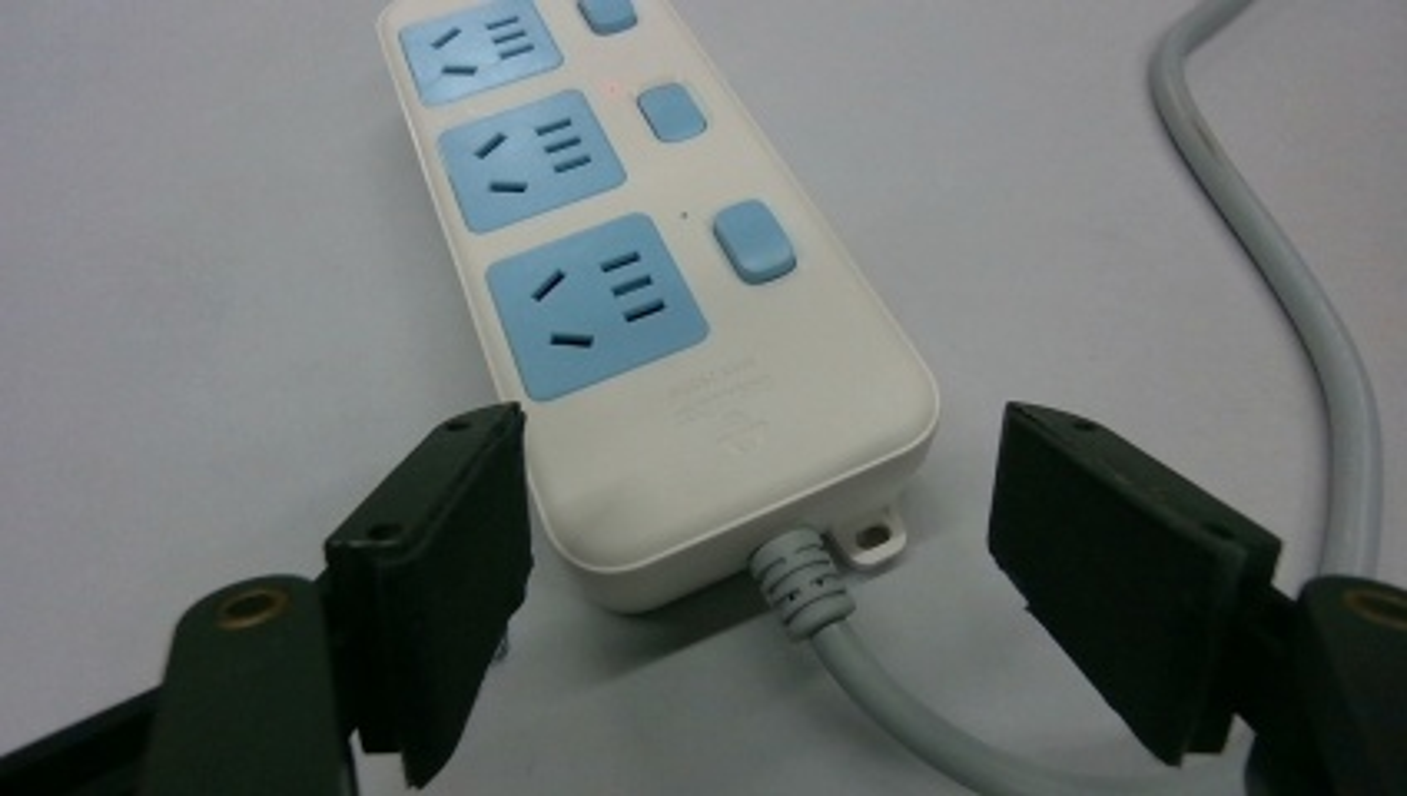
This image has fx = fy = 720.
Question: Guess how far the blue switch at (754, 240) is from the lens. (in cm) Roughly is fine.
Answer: 14

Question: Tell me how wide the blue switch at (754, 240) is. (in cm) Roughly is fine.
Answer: 1

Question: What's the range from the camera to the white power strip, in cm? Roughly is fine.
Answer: 13

